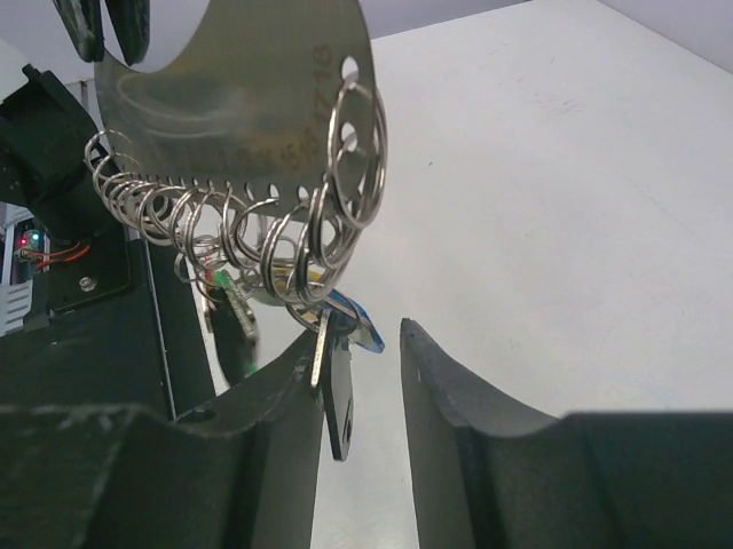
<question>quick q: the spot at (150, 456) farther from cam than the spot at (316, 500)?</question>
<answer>No</answer>
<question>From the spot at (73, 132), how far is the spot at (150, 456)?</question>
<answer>41.4cm</answer>
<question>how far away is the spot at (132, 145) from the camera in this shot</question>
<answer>14.9cm</answer>
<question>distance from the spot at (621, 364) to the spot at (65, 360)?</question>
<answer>43.6cm</answer>
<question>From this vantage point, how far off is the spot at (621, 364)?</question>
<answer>33.7cm</answer>
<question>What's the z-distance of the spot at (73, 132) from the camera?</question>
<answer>35.8cm</answer>
